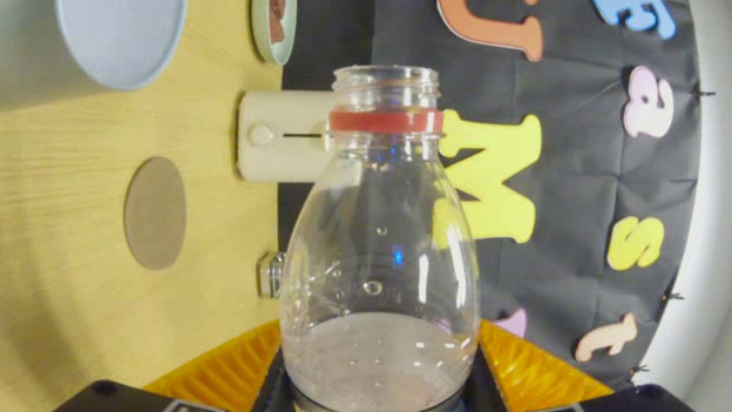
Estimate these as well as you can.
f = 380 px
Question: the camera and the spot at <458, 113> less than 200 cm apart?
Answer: yep

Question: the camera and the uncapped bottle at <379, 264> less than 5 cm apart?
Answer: nope

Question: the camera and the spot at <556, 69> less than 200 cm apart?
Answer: yep

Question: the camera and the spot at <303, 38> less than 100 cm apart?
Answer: yep

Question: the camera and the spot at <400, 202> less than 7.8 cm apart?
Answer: nope

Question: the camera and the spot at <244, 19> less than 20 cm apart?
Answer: nope

